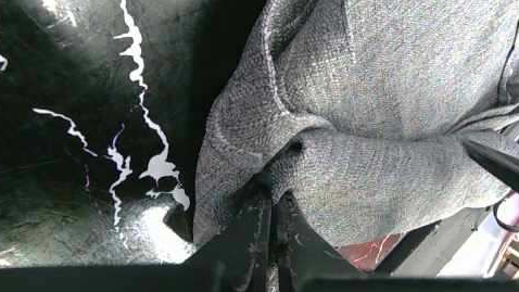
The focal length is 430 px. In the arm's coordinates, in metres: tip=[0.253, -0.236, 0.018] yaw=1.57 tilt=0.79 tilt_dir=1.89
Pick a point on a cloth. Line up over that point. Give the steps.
Cloth: pixel (392, 48)
Spot straight below the gripper: (259, 184)
Gap right in the picture ≈ 0.069 m
Gap up in the picture ≈ 0.034 m
Picture right, in the arm's axes = (cos(yaw), sin(yaw)) = (cos(1.57), sin(1.57)) = (0.001, 1.000)
Picture up, in the arm's axes = (-sin(yaw), cos(yaw)) = (-1.000, 0.001)
Move = gap right × picture right + gap up × picture up = 0.069 × (0.001, 1.000) + 0.034 × (-1.000, 0.001) = (-0.034, 0.069) m
Target = tip + move = (0.253, -0.236) + (-0.034, 0.069) = (0.219, -0.167) m
Length of the move = √((-0.034)² + 0.069²) = 0.077 m
Already lined up (within 0.02 m)? 0.077 ≥ 0.02, so no
